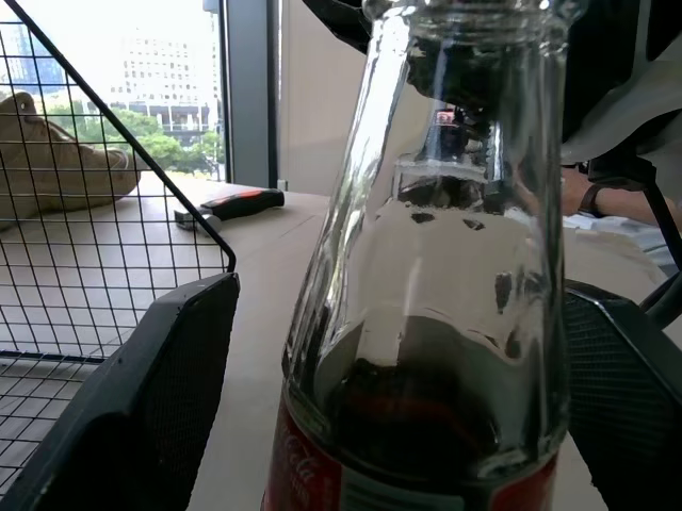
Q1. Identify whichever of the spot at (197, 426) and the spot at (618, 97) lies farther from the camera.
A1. The spot at (618, 97) is more distant.

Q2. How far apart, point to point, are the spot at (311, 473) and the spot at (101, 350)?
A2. I get 215 mm.

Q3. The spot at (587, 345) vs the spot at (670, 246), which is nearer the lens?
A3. Going with the spot at (587, 345).

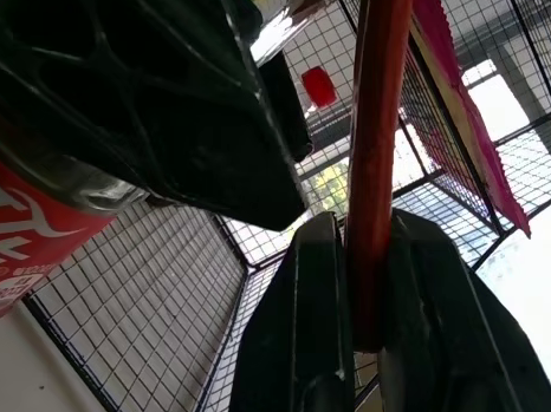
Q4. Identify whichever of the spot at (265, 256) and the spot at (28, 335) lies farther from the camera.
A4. The spot at (265, 256) is more distant.

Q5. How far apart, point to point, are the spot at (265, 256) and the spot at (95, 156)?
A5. I get 425 mm.

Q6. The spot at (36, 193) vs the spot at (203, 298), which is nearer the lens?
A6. Going with the spot at (36, 193).

